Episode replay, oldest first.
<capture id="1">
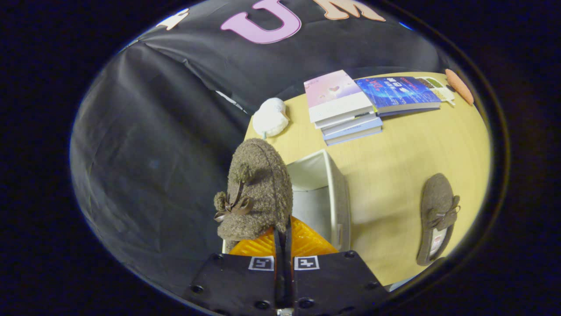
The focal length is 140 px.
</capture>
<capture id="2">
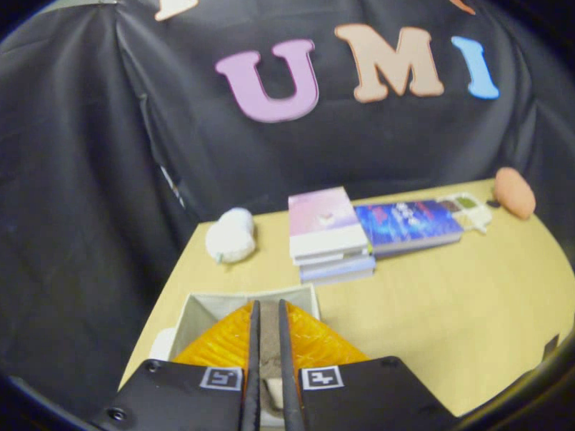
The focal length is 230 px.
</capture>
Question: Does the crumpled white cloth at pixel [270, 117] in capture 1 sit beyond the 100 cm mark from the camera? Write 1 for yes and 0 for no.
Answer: 0

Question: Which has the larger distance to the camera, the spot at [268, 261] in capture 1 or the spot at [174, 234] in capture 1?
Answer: spot at [174, 234] in capture 1

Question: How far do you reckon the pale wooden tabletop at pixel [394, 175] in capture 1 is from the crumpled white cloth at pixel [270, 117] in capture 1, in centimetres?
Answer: 41

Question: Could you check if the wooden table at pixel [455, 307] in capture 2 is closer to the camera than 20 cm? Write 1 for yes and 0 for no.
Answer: 0

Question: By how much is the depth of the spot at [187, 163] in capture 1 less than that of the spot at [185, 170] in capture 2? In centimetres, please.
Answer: 30

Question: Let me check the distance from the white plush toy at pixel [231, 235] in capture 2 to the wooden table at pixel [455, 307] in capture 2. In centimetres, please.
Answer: 54

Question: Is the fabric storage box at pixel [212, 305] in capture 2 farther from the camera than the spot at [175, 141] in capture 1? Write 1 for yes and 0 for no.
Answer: 0

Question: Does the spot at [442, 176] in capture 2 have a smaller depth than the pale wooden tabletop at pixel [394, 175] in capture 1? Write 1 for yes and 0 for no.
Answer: 0

